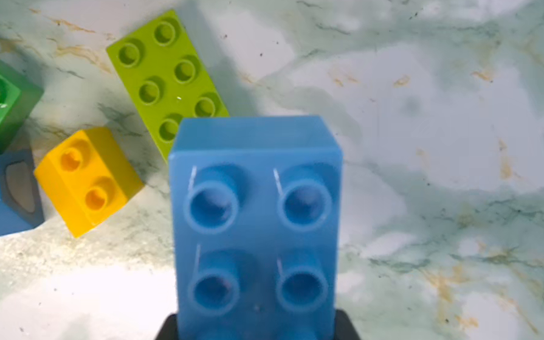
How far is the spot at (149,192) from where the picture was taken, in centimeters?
Approx. 18.2 centimeters
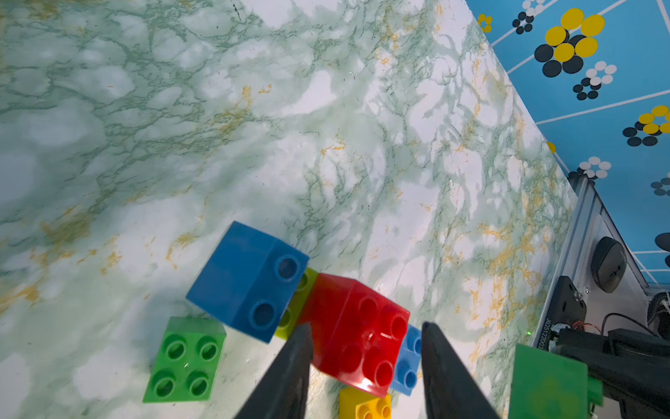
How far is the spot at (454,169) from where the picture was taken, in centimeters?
Approx. 33.2 centimeters
